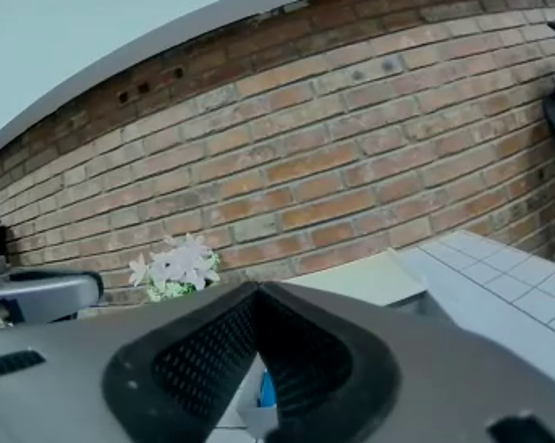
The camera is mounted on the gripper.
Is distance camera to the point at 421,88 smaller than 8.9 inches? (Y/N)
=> N.
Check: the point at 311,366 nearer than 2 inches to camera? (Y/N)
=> N.
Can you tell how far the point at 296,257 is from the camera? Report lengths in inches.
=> 24.8
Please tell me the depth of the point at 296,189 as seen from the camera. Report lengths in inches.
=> 23.5
